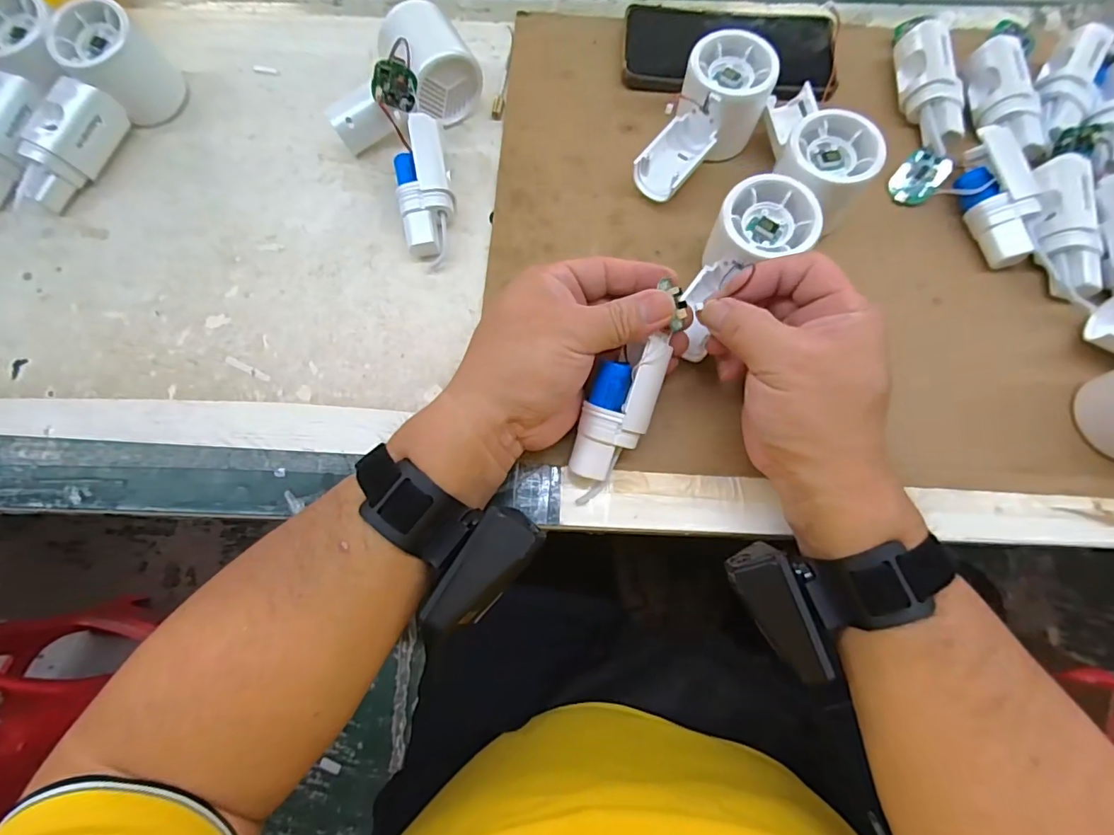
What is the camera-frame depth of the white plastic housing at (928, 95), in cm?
38.0
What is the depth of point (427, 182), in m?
0.345
